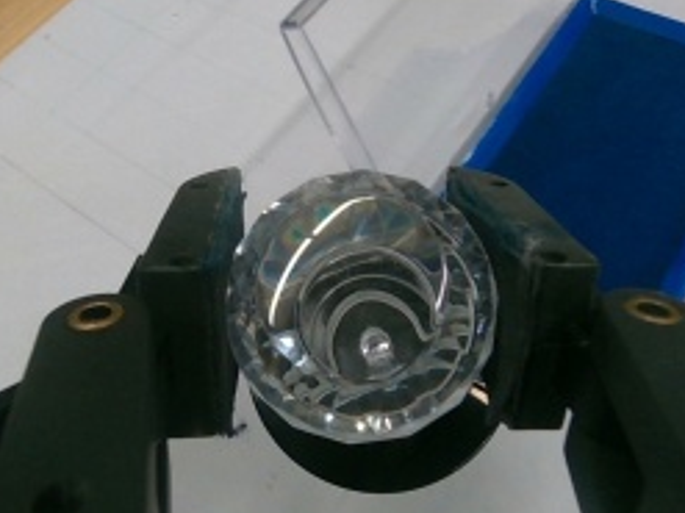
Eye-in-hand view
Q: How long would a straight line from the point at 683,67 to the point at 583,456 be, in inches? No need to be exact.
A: 8 in
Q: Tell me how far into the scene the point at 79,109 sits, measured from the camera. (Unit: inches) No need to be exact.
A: 11 in
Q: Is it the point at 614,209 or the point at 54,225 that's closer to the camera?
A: the point at 614,209
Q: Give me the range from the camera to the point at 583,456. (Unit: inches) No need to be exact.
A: 3 in
